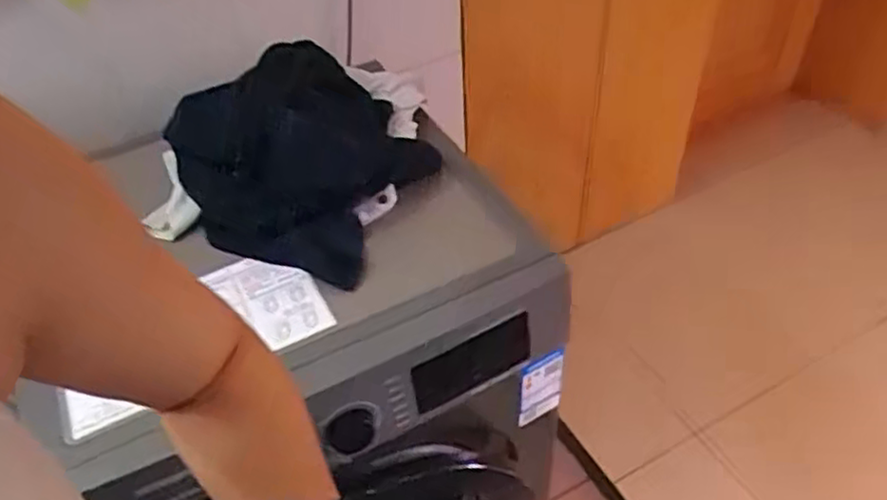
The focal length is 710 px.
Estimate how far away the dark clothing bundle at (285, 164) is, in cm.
87.5
